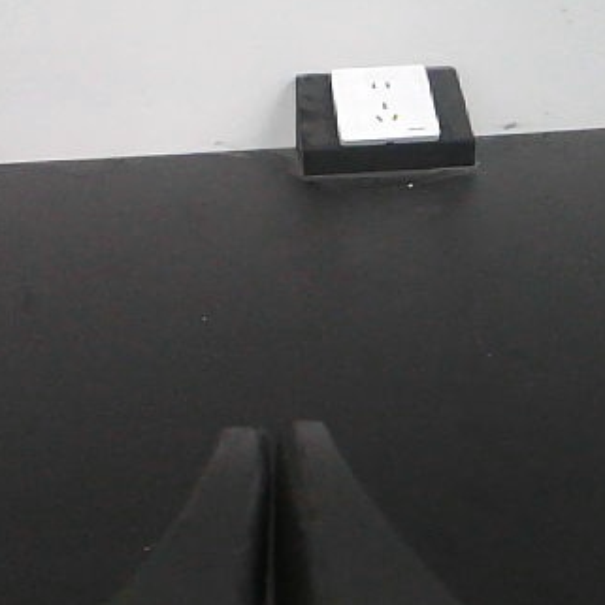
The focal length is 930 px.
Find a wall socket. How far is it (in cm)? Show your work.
Location: (381, 102)
Opposite edges: (336, 108), (432, 102)
Size in pixels = √((432 − 336)² + (108 − 102)²) = 96 px
Real size ≈ 8.3 cm
Depth = focal length × real size ÷ size in pixels = 930 × 8.3 ÷ 96 = 80.4 cm
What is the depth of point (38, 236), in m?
0.666
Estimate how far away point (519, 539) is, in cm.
35.4
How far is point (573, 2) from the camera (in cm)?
83.6
